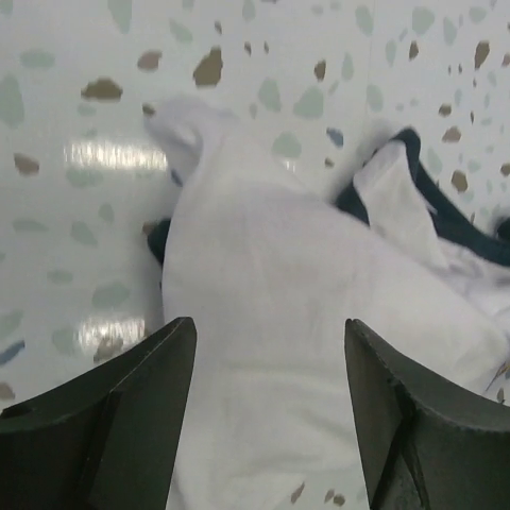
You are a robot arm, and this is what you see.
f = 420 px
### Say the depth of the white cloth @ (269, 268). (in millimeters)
About 245 millimeters

